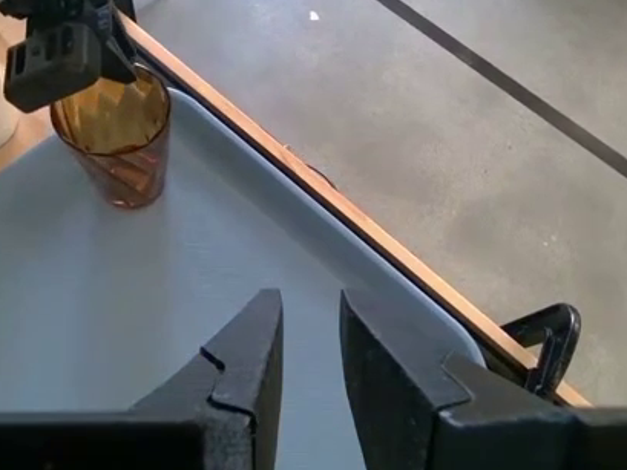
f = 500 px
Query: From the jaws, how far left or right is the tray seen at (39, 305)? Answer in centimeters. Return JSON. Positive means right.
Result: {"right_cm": -20.6}
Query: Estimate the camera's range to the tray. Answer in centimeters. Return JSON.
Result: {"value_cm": 42.0}
